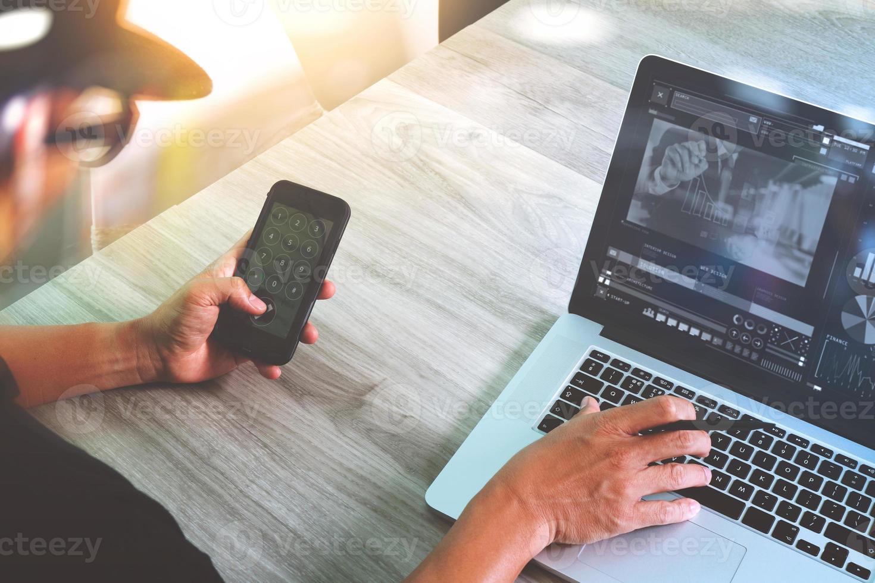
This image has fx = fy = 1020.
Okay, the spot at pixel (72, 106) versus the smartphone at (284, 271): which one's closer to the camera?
the smartphone at (284, 271)
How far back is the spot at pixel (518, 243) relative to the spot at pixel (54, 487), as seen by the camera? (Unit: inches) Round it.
~9 inches
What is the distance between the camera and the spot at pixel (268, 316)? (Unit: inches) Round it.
~27 inches
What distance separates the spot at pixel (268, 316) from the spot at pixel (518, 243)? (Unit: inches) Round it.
~8 inches
